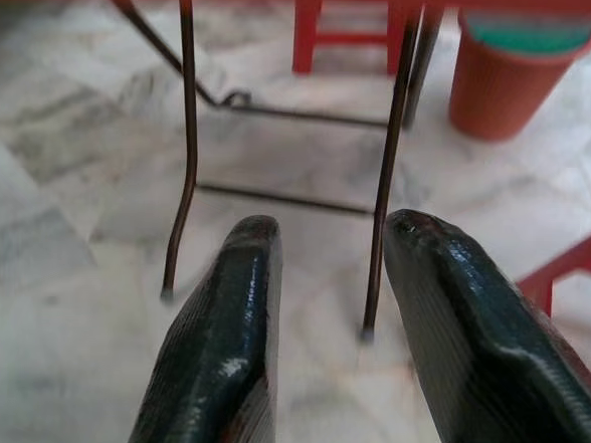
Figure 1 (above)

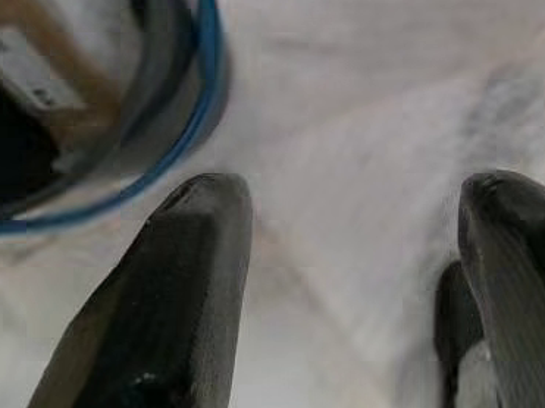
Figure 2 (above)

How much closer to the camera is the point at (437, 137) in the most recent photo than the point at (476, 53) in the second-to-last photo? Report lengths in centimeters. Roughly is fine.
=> 21 centimeters
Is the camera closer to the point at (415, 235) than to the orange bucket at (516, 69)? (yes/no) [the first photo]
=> yes
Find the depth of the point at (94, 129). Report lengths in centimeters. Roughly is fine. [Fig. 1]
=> about 104 centimeters
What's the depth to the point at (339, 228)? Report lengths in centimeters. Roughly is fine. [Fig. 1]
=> about 83 centimeters
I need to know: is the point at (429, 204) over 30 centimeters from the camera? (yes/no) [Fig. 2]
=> yes
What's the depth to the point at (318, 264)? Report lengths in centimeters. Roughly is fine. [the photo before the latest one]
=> about 81 centimeters
